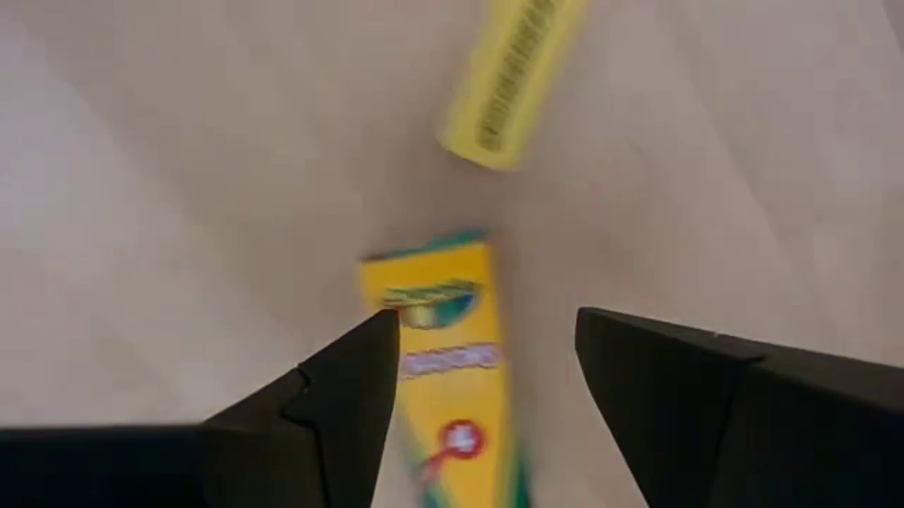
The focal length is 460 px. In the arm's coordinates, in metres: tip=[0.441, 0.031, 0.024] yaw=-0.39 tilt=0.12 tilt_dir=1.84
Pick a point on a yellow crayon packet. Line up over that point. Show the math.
Yellow crayon packet: pixel (439, 369)
Spot straight below the gripper: (495, 301)
Gap right in the image ≈ -0.014 m
Gap up in the image ≈ -0.020 m
Image right, in the arm's axes = (cos(yaw), sin(yaw)) = (cos(-0.39), sin(-0.39)) = (0.925, -0.380)
Image up, in the arm's axes = (-sin(yaw), cos(yaw)) = (0.380, 0.925)
Move = gap right * image right + gap up * image up = -0.014 * (0.925, -0.380) + (-0.020) * (0.380, 0.925) = (-0.021, -0.013) m
Target = tip + move = (0.441, 0.031) + (-0.021, -0.013) = (0.420, 0.018) m
Distance to move = sqrt((-0.021)^2 + (-0.013)^2) = 0.025 m
Already lined up (within 0.02 m)? 0.025 >= 0.02, so no
